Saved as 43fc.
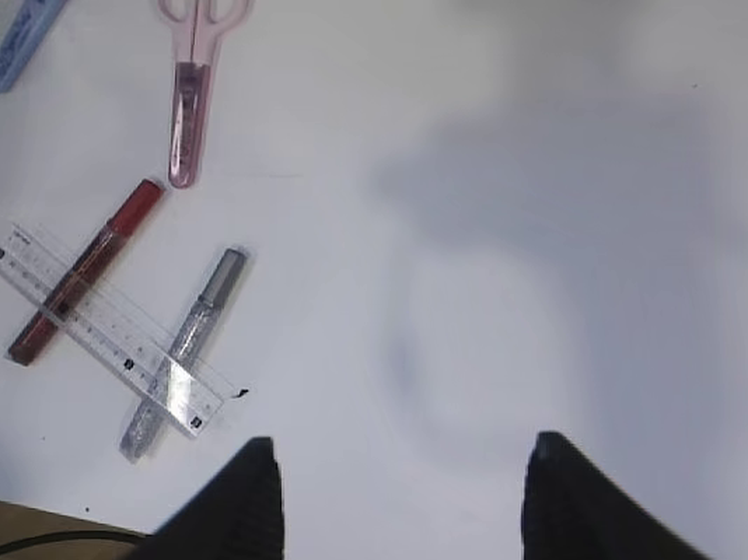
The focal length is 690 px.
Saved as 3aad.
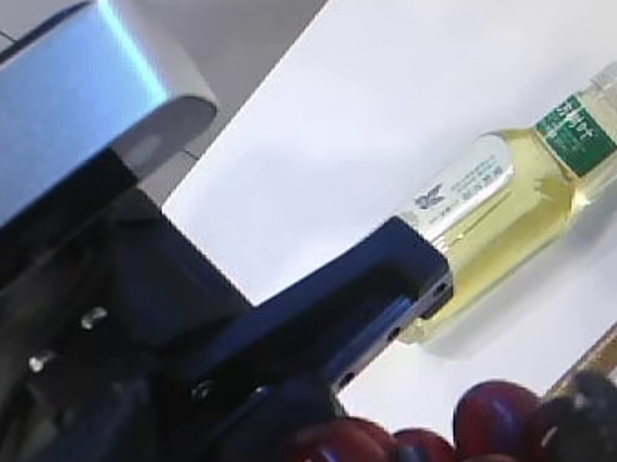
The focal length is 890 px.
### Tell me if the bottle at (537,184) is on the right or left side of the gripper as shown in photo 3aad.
right

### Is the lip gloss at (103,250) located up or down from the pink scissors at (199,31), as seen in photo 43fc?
down

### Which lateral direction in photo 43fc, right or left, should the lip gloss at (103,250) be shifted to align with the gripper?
right

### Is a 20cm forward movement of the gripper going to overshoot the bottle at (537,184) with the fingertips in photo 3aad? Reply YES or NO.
NO

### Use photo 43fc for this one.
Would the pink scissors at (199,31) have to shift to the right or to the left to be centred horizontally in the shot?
right

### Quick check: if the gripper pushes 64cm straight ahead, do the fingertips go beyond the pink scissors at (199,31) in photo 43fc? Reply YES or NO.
YES

